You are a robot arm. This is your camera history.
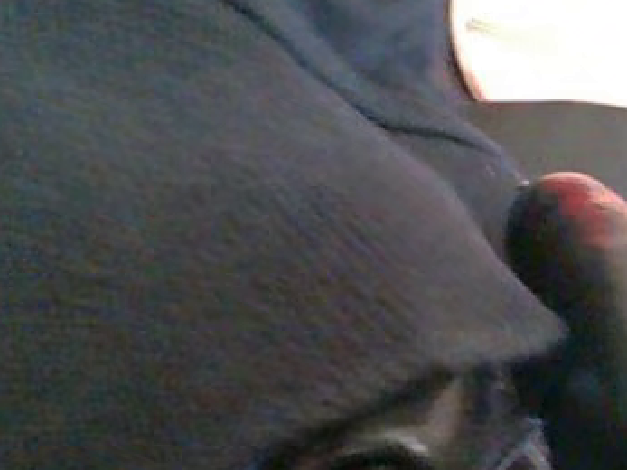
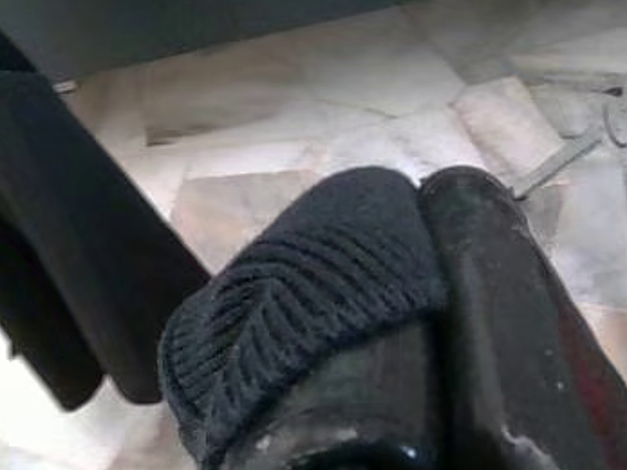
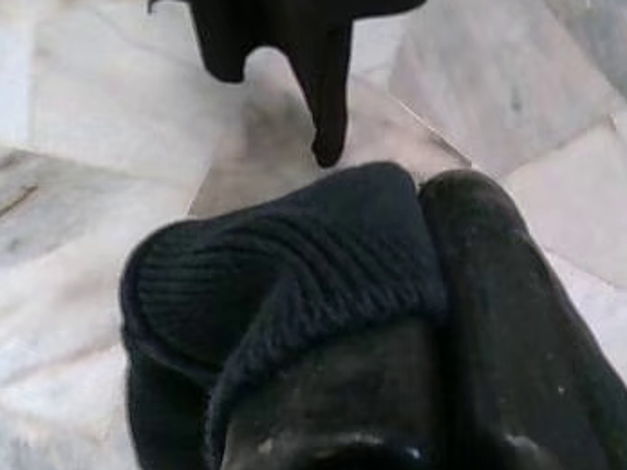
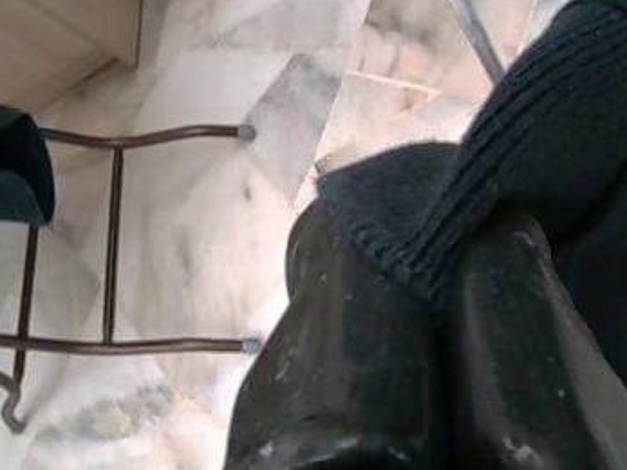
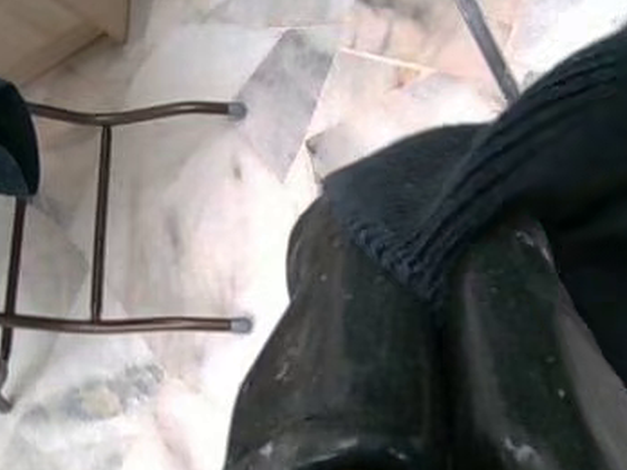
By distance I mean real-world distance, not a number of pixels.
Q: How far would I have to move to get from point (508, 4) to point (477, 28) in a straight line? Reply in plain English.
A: The straight-line distance between point (508, 4) and point (477, 28) is 206 mm.
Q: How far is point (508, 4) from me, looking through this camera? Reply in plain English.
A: As far as I can tell, point (508, 4) is 1056 mm from the camera.
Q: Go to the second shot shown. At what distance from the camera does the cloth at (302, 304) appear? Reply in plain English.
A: The camera is separated from the cloth at (302, 304) by 63 mm.
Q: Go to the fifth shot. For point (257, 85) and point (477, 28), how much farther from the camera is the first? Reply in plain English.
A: Relative to the camera, point (257, 85) is deeper than point (477, 28) by 439 mm.
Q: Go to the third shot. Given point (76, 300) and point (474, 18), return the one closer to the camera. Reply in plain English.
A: Of point (76, 300) and point (474, 18), the shallower in depth is point (76, 300).
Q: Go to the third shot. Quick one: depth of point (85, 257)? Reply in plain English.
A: As far as I can tell, point (85, 257) is 899 mm from the camera.
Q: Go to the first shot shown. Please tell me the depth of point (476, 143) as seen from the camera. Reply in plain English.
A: In camera coordinates, point (476, 143) has a depth of 109 mm.
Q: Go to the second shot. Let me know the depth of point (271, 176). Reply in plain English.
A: Point (271, 176) is at a depth of 1246 mm.
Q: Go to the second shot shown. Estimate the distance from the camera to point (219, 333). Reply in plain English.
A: From where the picture was taken, point (219, 333) is about 66 mm away.
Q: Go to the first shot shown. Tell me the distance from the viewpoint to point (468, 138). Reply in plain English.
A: From where the picture was taken, point (468, 138) is about 109 mm away.
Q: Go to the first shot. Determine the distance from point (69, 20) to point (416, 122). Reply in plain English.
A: Point (69, 20) and point (416, 122) sit about 53 mm from each other.
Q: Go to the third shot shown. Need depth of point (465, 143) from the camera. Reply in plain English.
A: Along the camera's viewing axis, point (465, 143) is 951 mm out.
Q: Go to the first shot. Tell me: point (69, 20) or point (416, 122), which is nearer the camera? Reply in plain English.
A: Of point (69, 20) and point (416, 122), the lower depth value goes to point (69, 20).
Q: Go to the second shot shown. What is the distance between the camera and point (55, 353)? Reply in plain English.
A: The depth at point (55, 353) is 774 mm.
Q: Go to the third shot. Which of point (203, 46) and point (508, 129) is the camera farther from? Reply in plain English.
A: Of point (203, 46) and point (508, 129), the more remote from the camera is point (508, 129).
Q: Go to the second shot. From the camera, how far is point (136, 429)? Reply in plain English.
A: The camera's distance to point (136, 429) comes out to 956 mm.
